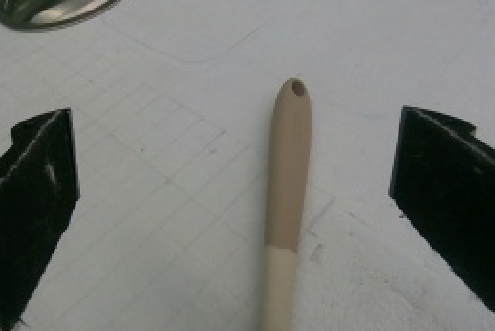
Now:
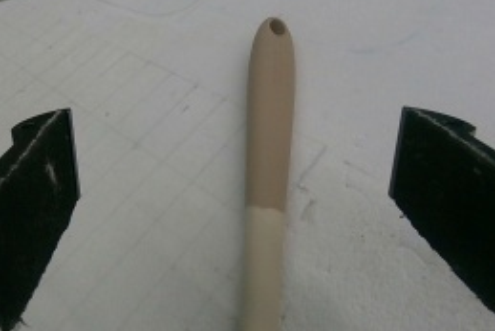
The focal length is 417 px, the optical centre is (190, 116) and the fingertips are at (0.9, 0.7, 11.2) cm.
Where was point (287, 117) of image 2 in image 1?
[303, 170]
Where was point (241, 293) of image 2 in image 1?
[257, 319]
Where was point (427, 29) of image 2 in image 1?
[428, 101]
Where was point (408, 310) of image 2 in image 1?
out of view
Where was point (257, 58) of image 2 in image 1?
[279, 111]
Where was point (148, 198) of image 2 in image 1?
[178, 229]
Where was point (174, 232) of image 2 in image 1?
[201, 261]
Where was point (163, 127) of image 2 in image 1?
[193, 166]
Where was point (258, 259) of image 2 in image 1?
[273, 291]
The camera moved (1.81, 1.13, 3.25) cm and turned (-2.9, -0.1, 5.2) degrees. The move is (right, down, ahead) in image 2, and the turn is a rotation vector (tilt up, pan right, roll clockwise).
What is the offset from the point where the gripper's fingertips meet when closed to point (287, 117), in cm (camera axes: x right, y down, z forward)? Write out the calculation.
Match in image 1: (303, 170)
Lens distortion: small
Corrected for the turn = (303, 170) rotated by (2.9, 0.1, -5.2) degrees = (307, 138)
Disparity in y = 138 - 117 = 21 px
Pixels from centre = 138 - 116 = 22 px
Depth = (focal length × move down - pixels from centre × move ahead) / disparity = (417 × 1.13 - 22 × 3.25) / 21 = (471.21 - 71.5) / 21 = 399.71 / 21 = 19.0 cm
Right of the camera = (x - centre x) × depth / focal length = (287 - 190) × 19.0 / 417 = 4.4 cm
Down from the camera = (y - centre y) × depth / focal length = (117 - 116) × 19.0 / 417 = 0.0 cm
Offset = (right, down, depth) - fingertips = (4.4, 0.0, 19.0) - (0.9, 0.7, 11.2) = (3.5, -0.7, 7.8) cm
Between the fingers? no
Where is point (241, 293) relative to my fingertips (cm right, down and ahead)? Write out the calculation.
Match in image 1: (257, 319)
Lens distortion: small
Corrected for the turn = (257, 319) rotated by (2.9, 0.1, -5.2) degrees = (273, 287)
Disparity in x = 273 - 241 = 32 px
Pixels from centre = 273 - 190 = 83 px
Depth = (focal length × move right - pixels from centre × move ahead) / disparity = (417 × 1.81 - 83 × 3.25) / 32 = (754.77 - 269.75) / 32 = 485.02 / 32 = 15.2 cm
Right of the camera = (x - centre x) × depth / focal length = (241 - 190) × 15.2 / 417 = 1.9 cm
Down from the camera = (y - centre y) × depth / focal length = (293 - 116) × 15.2 / 417 = 6.5 cm
Offset = (right, down, depth) - fingertips = (1.9, 6.5, 15.2) - (0.9, 0.7, 11.2) = (1.0, 5.8, 4.0) cm
Between the fingers? no
